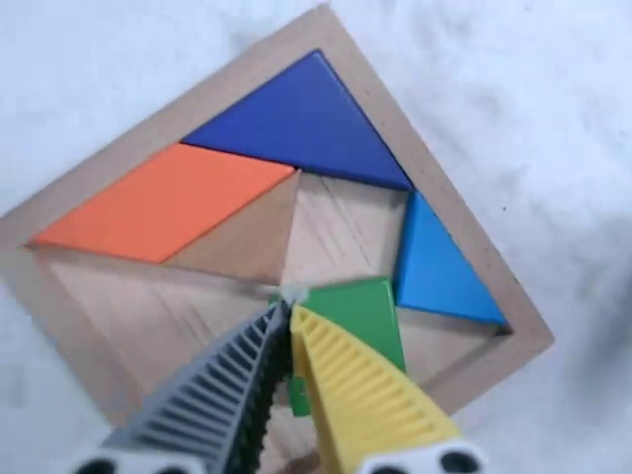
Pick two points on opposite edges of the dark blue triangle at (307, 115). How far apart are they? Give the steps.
Actual size ≈ 3.3 cm
Endpoints: (296, 166), (322, 54)
Size in pixels = √((322 - 296)² + (166 - 54)²) = 115 px
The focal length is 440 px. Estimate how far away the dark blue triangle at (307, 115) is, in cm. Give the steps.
Depth = focal length · actual size / size in pixels = 440 · 3.3 / 115 = 12.6 cm
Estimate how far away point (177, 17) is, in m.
0.141
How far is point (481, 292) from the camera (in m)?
0.131
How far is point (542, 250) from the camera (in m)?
0.145
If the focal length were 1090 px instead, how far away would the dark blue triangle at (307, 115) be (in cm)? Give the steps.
Depth = focal length · actual size / size in pixels = 1090 · 3.3 / 115 = 31.3 cm
